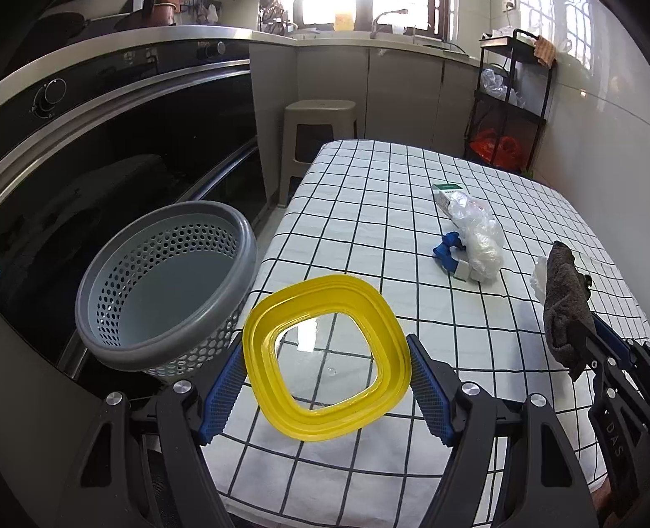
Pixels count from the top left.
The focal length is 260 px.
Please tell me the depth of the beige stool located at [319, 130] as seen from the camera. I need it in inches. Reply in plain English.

From the viewpoint of this photo, the beige stool located at [319, 130] is 35.9 in away.

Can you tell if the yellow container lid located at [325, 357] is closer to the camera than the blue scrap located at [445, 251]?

yes

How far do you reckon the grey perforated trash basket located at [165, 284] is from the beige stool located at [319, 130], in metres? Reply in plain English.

As the crow flies, the grey perforated trash basket located at [165, 284] to the beige stool located at [319, 130] is 0.809 m.

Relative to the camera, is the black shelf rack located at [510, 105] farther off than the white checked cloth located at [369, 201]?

yes

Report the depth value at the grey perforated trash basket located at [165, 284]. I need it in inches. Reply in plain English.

The grey perforated trash basket located at [165, 284] has a depth from the camera of 15.3 in.

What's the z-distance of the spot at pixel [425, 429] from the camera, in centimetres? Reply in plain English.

The spot at pixel [425, 429] appears at a camera distance of 15.1 cm.

